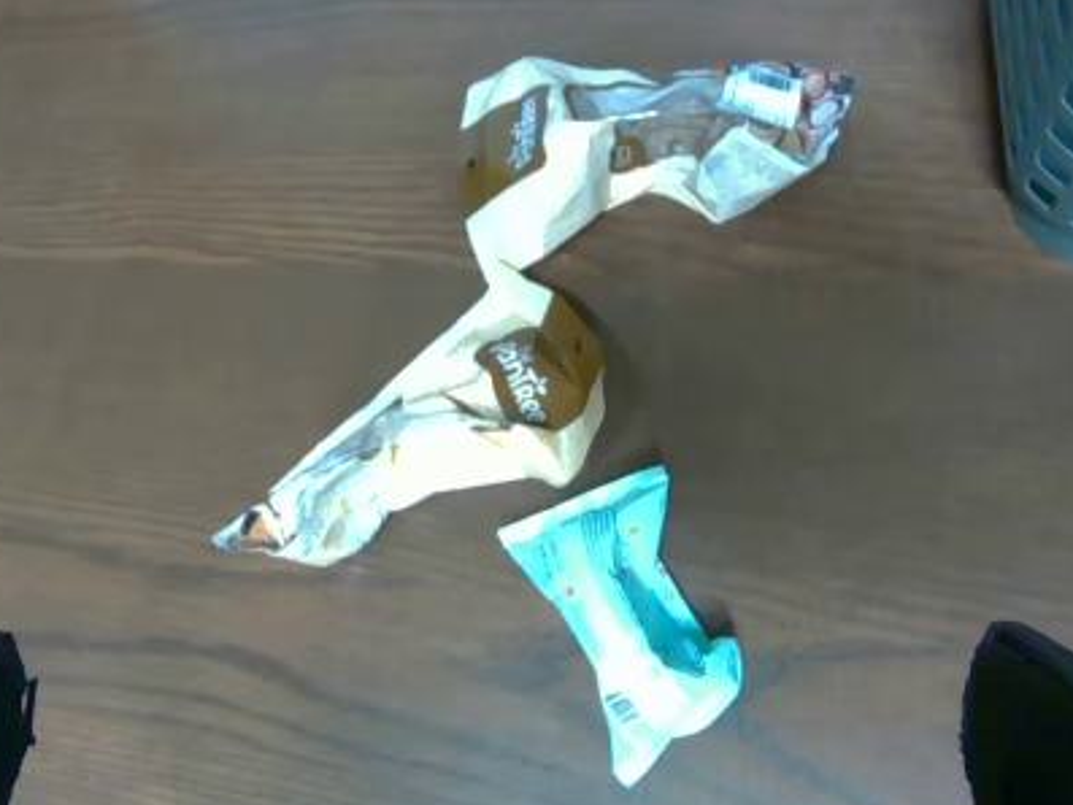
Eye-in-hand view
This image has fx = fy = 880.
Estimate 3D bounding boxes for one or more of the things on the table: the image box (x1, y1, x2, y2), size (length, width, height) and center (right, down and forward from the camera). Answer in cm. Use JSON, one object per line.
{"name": "light blue wrapper", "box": [497, 467, 743, 786], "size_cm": [12.3, 7.9, 5.1], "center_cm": [4.2, 9.8, 40.9]}
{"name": "white brown wrapper", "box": [214, 267, 603, 565], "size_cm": [20.5, 11.0, 6.4], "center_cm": [-4.5, 2.8, 44.2]}
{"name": "white brown wrapper", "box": [459, 57, 854, 270], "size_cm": [21.2, 13.1, 6.0], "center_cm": [6.2, -15.3, 48.8]}

